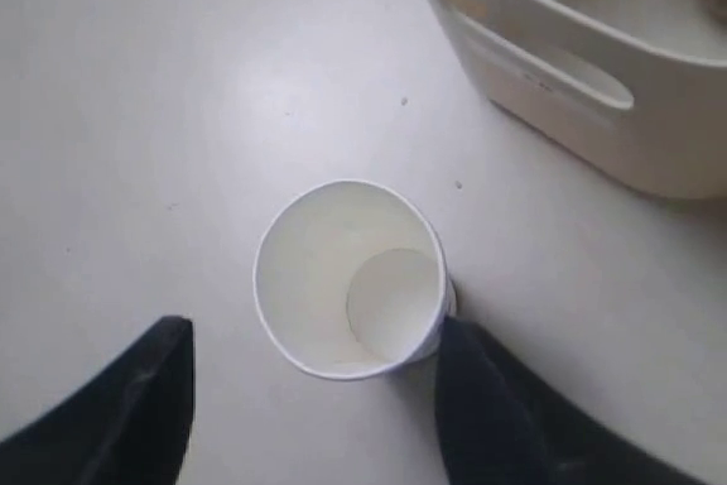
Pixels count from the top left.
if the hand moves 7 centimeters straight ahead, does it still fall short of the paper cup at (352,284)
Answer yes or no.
Yes.
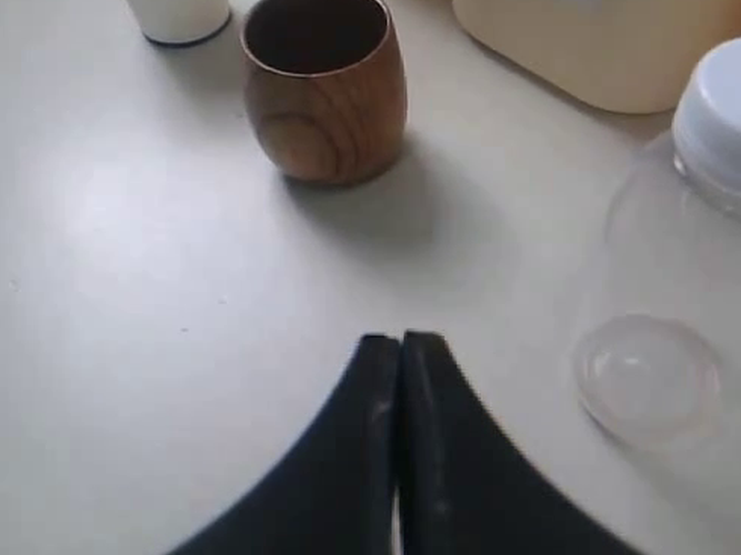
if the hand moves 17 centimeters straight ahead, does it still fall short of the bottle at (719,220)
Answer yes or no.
No.
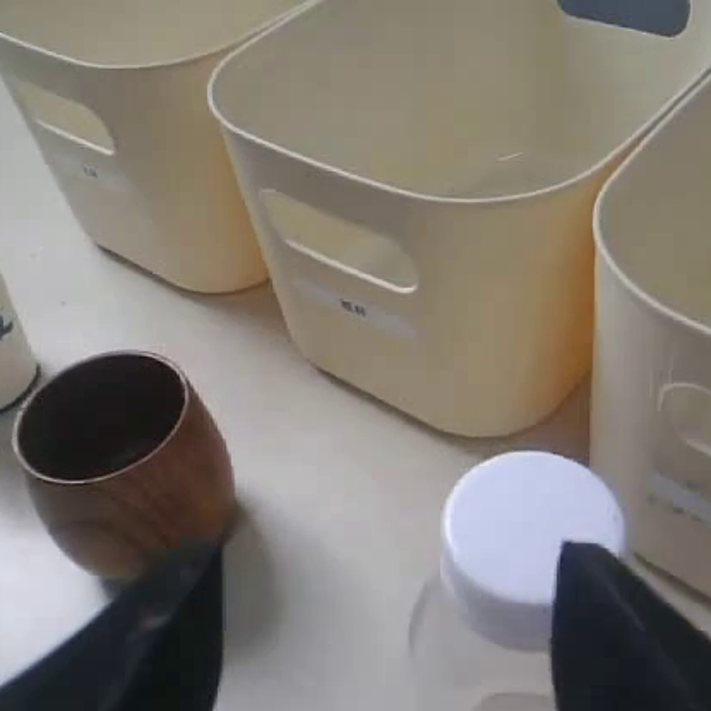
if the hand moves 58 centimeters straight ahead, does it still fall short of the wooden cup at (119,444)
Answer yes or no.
No.
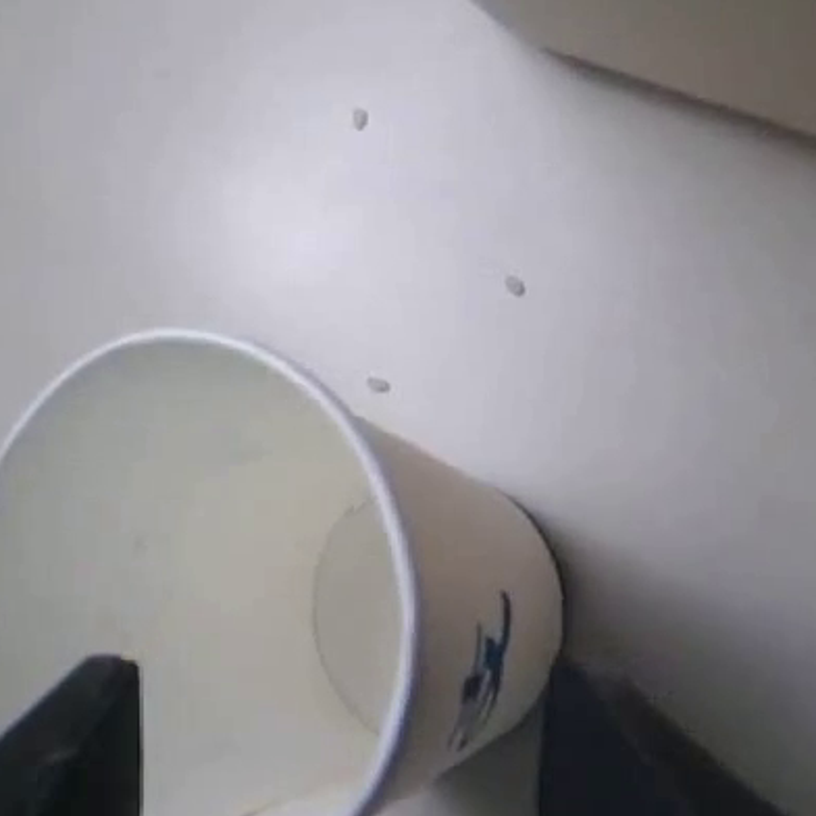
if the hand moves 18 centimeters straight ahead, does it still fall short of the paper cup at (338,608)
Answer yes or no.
No.
